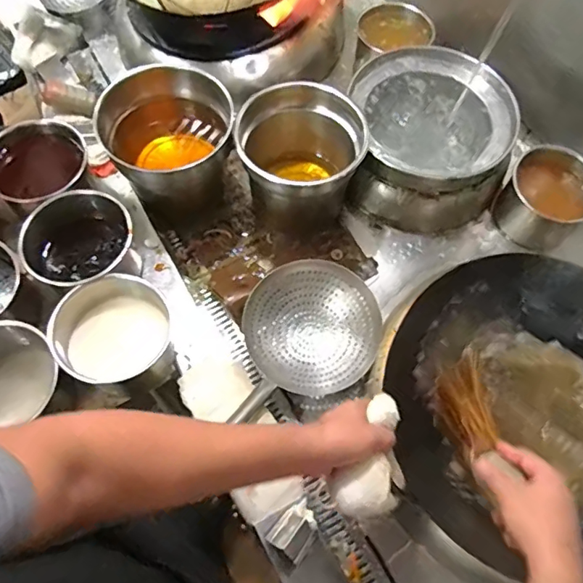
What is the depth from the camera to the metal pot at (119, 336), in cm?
79.3
